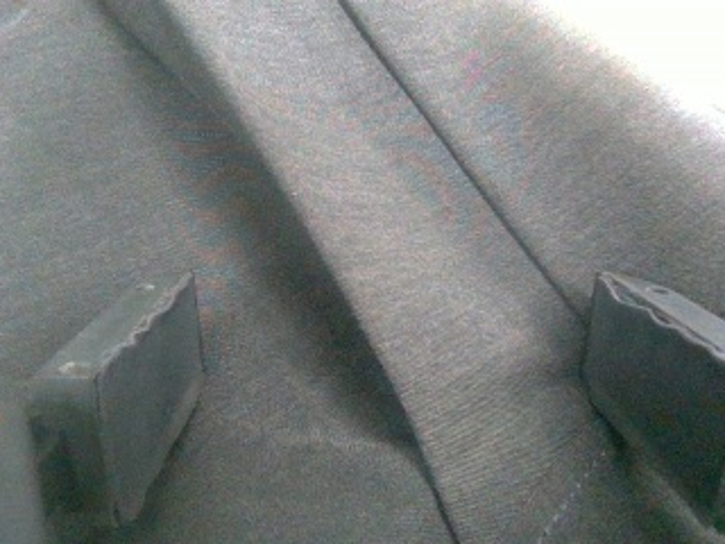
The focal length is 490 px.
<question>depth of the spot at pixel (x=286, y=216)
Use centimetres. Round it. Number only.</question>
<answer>12</answer>
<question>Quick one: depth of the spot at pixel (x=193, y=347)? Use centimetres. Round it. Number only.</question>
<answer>9</answer>
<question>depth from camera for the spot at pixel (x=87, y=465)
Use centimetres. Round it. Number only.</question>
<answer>6</answer>
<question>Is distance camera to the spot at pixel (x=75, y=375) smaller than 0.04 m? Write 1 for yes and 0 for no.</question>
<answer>0</answer>
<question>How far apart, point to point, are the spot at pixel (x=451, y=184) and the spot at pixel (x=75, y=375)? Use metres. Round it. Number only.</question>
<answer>0.09</answer>
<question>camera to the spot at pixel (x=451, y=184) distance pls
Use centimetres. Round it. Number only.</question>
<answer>12</answer>
